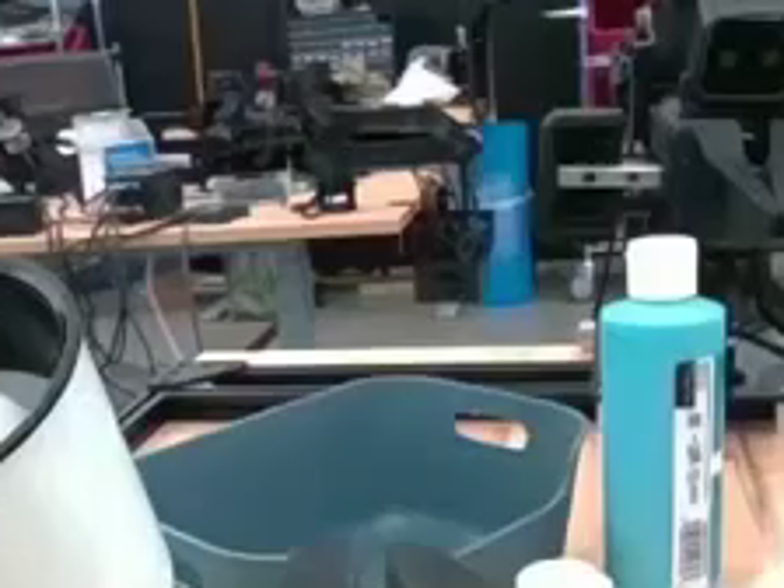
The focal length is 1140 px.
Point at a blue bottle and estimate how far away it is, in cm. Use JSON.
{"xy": [666, 393], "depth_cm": 45.6}
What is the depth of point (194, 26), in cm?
480.7
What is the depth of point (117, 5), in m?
4.89
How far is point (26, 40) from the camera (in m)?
4.79
